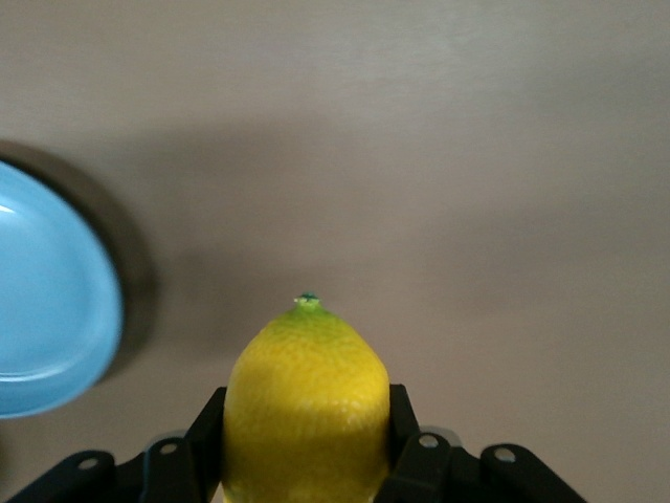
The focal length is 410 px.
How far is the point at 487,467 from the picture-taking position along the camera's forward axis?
103 millimetres

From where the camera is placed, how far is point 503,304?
1.057ft

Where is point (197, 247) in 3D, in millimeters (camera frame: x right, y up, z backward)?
(-100, 4, -290)

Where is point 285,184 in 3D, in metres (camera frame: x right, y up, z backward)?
(-0.036, 0.047, -0.280)

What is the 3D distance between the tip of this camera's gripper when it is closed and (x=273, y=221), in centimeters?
15.3

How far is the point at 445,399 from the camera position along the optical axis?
13.75 inches

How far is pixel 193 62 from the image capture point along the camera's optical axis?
0.251 metres

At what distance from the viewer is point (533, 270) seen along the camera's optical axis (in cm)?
31.4

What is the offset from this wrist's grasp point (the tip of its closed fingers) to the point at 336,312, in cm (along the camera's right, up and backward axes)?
(1.0, 1.4, -15.1)

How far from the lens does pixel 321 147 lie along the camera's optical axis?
0.273 m

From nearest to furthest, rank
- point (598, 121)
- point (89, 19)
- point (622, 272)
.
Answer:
point (89, 19)
point (598, 121)
point (622, 272)

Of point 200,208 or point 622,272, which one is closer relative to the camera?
point 200,208

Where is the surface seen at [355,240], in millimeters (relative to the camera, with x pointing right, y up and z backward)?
(13, 9, -296)

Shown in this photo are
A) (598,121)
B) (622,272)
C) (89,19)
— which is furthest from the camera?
(622,272)

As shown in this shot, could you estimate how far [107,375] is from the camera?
320 millimetres

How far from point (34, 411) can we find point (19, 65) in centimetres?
23.7

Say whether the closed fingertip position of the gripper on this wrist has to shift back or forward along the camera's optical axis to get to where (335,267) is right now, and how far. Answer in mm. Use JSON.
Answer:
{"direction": "forward", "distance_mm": 138}

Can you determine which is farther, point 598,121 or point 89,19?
point 598,121

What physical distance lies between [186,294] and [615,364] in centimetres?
36.3

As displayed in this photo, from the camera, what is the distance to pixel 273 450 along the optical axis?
4.22 inches

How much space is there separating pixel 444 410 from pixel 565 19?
0.307m

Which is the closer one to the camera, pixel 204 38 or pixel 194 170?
pixel 204 38

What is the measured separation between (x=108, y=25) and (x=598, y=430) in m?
0.503

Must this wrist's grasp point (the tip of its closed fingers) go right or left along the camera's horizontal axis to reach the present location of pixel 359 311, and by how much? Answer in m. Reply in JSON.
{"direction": "right", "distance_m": 0.028}

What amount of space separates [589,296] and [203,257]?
30.4cm

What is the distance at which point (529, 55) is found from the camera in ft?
0.862

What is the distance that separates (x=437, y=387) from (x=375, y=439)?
249 millimetres
